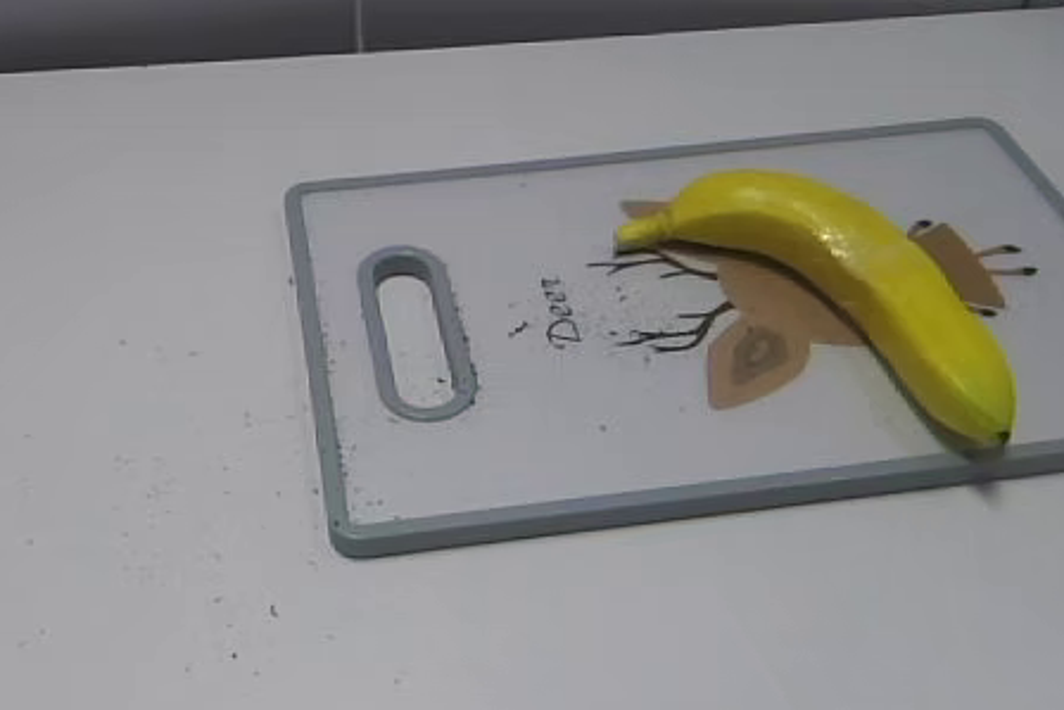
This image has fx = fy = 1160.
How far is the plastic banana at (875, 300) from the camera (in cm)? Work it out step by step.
Real size: about 16.2 cm
Edge pixels: (680, 192), (1012, 376)
Size in the image = sqrt((1012 - 680)^2 + (376 - 192)^2) = 380 px
Distance = focal length * real size / size in the image = 1160 * 16.2 / 380 = 49.5 cm
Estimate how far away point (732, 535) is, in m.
0.434
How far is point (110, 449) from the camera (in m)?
0.460
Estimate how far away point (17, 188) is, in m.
0.570
